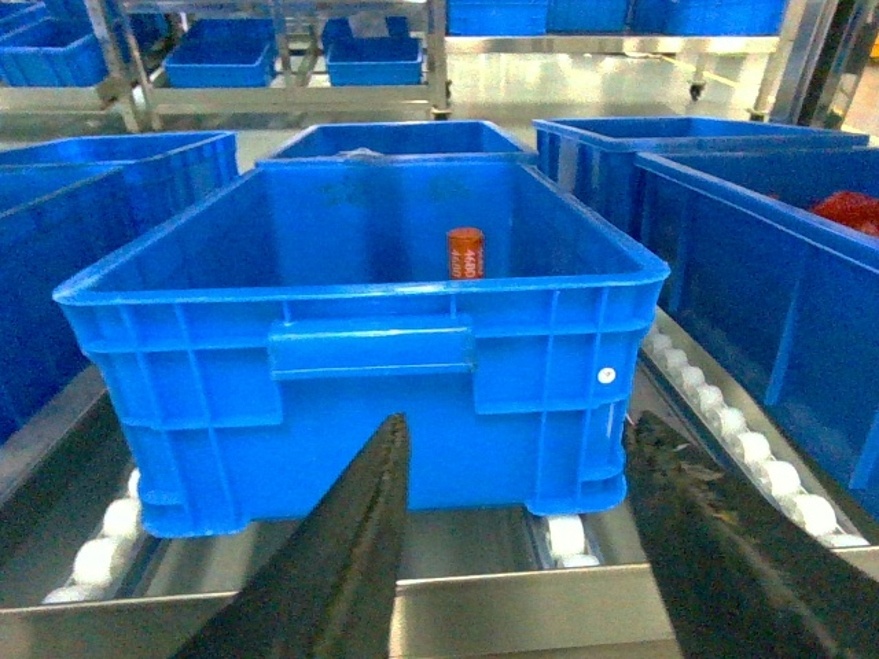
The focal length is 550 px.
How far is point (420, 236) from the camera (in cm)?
68.5
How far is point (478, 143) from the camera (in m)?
1.035
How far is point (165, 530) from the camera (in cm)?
33.7
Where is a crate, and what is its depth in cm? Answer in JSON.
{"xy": [252, 337], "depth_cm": 28.6}
